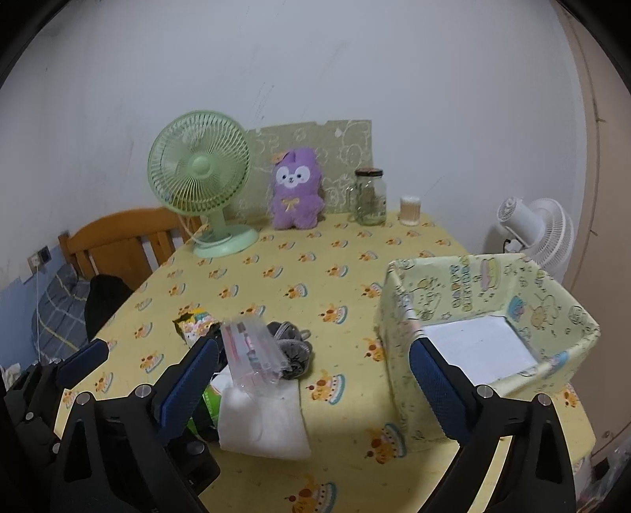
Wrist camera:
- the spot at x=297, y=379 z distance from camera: 22.6 cm.
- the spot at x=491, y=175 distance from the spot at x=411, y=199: 37.9 cm.
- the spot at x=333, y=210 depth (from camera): 71.9 cm.
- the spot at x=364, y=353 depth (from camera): 26.1 cm.
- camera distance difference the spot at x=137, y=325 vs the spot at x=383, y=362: 8.2 cm.
